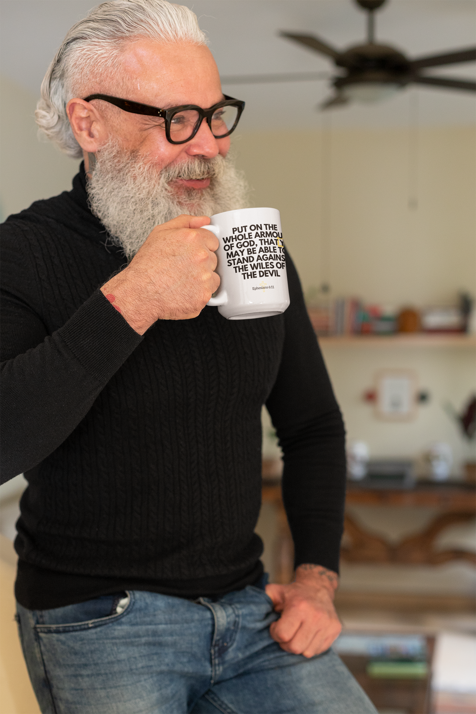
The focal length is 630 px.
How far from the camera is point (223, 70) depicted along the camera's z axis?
2.56m

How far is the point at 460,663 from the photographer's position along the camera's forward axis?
9.73 feet

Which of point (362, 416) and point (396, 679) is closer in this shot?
point (396, 679)

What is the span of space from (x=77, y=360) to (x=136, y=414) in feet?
0.57

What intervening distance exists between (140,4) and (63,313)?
14.0 inches

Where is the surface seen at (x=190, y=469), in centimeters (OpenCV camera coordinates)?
(-6, 13, 75)

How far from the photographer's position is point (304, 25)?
238 cm

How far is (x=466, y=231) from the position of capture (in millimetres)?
3674

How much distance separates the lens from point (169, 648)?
2.32ft

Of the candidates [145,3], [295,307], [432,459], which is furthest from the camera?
[432,459]

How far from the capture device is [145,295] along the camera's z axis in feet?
1.90

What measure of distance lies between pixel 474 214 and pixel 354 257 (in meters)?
0.72

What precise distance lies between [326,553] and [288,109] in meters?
2.87

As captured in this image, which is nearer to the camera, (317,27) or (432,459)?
(317,27)

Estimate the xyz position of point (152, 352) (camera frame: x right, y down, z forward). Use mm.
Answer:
(-101, -5, 745)

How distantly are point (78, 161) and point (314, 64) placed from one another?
6.39ft

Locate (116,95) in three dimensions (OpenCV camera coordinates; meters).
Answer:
(-0.14, -0.30, 0.72)

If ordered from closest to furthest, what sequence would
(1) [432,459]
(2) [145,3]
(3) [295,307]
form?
(2) [145,3]
(3) [295,307]
(1) [432,459]

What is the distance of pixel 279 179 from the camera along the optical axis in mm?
3707

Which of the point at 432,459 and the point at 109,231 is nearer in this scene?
the point at 109,231

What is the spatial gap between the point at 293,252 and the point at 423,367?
103 cm

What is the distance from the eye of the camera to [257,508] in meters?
0.85

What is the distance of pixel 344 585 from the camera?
380 cm
